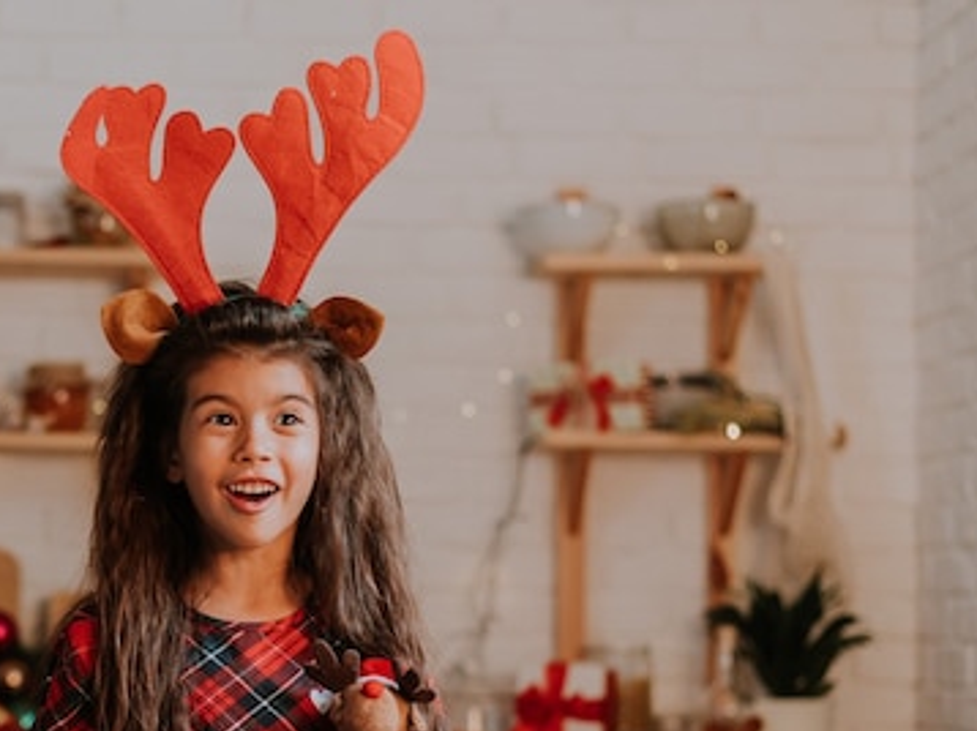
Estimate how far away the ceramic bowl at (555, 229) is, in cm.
357.6
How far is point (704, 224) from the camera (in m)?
3.572
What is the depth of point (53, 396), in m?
3.551
